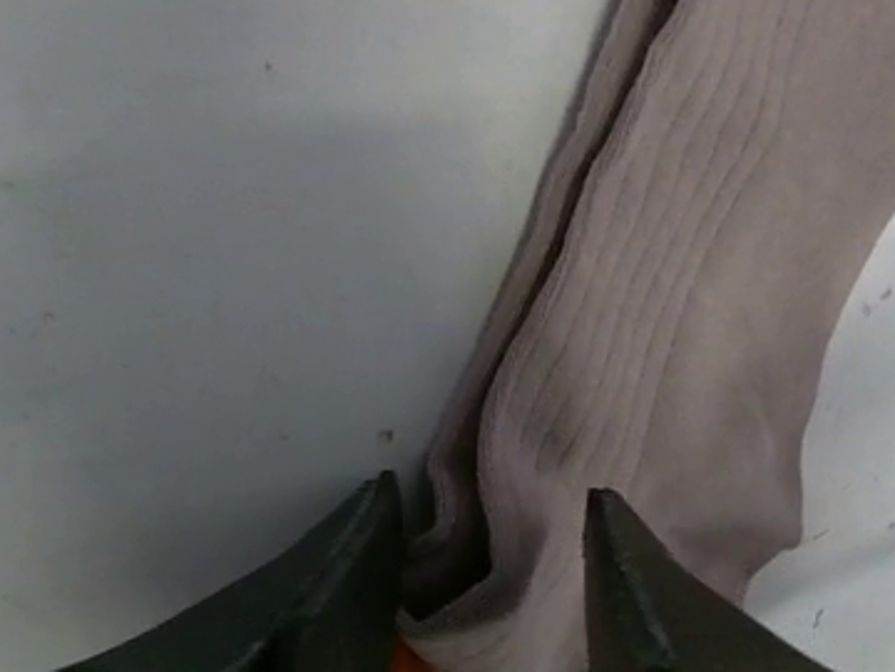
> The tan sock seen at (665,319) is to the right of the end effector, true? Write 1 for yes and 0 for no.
1
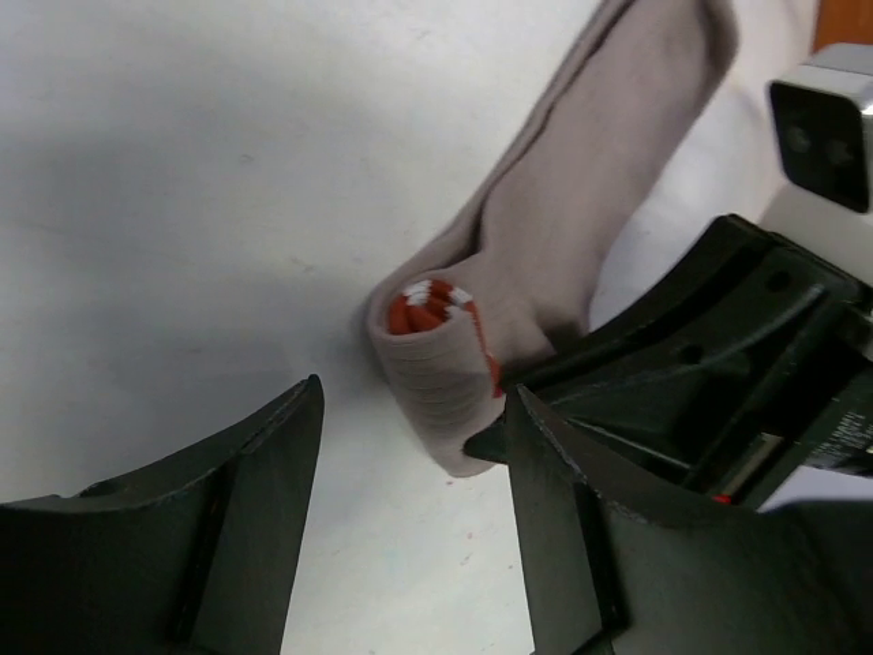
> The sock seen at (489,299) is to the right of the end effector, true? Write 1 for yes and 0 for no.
1
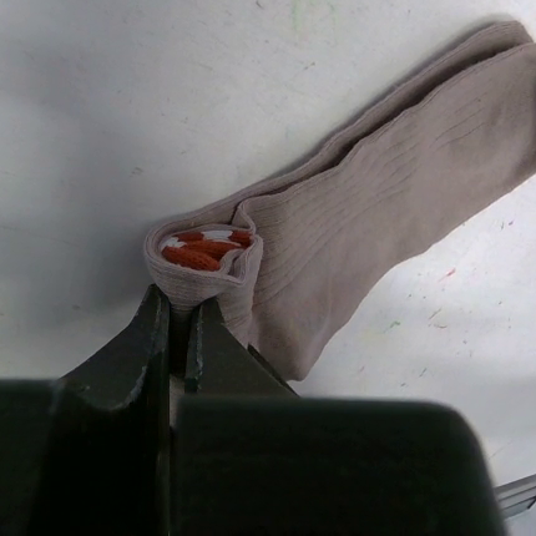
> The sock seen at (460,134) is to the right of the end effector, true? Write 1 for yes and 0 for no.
1
